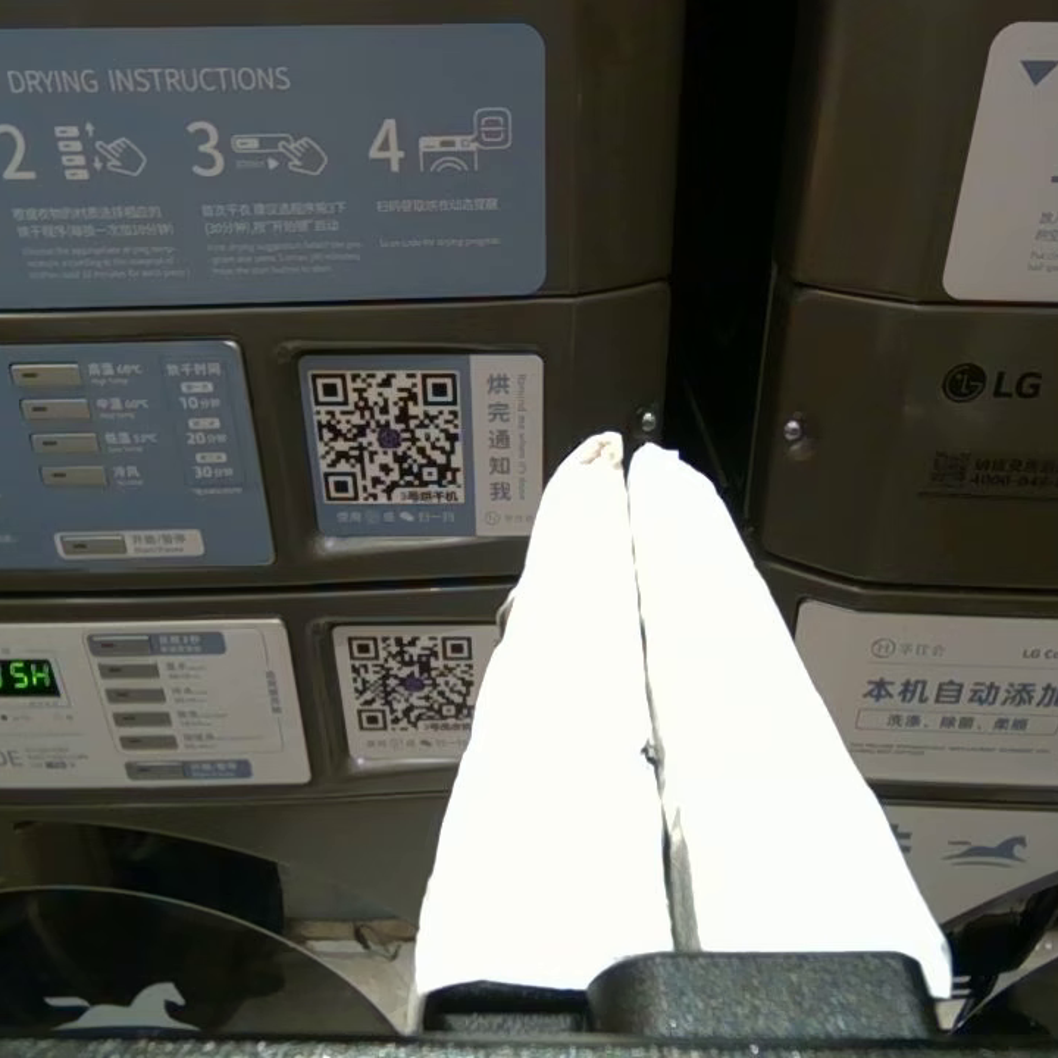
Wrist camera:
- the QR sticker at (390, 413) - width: 6.3 centimetres.
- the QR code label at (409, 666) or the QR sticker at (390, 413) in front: The QR sticker.
